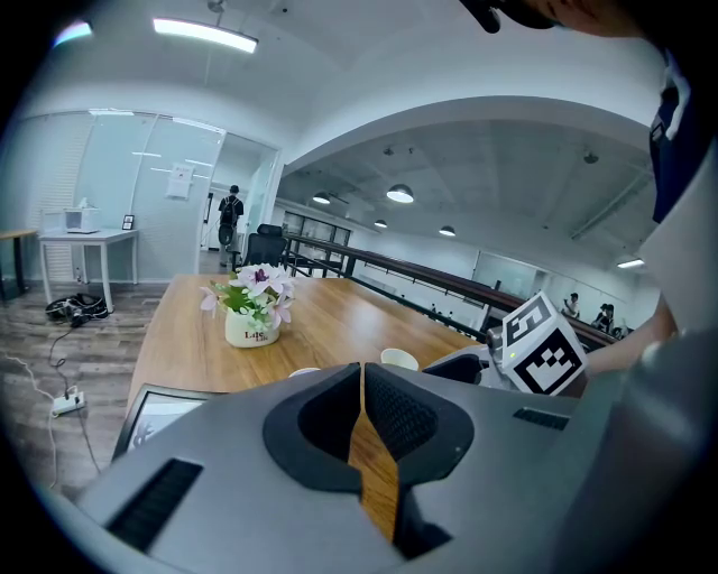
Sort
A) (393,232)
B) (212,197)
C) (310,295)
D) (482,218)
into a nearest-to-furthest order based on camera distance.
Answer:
(310,295) < (212,197) < (482,218) < (393,232)

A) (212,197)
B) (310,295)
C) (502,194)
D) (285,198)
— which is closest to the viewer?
(310,295)

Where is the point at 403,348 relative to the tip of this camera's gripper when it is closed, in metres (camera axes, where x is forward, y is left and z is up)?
(0.385, -0.128, -0.146)

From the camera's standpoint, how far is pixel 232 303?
267 millimetres

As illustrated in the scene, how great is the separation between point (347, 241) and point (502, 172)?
494.2cm

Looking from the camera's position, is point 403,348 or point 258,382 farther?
point 403,348

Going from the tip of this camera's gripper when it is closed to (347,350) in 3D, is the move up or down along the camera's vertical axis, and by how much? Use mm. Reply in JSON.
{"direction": "down", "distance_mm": 120}

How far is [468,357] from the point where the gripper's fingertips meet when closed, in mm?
178

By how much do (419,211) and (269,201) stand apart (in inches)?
182.16

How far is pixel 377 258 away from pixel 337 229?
5085 mm

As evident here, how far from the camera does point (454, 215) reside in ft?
16.14

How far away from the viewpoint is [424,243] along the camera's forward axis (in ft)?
18.16

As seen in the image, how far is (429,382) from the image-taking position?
0.07 metres

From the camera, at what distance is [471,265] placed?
197.63 inches

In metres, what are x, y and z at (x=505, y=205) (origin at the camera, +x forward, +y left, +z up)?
(3.386, -3.838, 2.066)

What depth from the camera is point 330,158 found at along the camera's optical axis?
150.34 inches

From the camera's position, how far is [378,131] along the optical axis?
134.9cm

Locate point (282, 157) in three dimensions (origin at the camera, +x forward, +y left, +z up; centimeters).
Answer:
(236.7, 133.4, 219.2)

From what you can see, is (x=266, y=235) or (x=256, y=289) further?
(x=266, y=235)

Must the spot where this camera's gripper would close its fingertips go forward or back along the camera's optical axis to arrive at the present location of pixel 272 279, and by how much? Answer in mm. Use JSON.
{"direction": "forward", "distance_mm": 189}

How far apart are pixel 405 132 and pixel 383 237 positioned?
3.68 m

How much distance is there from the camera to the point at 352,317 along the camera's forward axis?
2.053 feet

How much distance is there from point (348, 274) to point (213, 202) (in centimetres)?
512.1

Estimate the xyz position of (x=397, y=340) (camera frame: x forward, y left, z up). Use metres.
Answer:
(0.538, -0.127, -0.188)

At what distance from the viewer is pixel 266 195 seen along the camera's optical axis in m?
2.47

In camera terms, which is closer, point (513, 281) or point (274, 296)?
point (274, 296)

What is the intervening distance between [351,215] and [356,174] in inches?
62.02
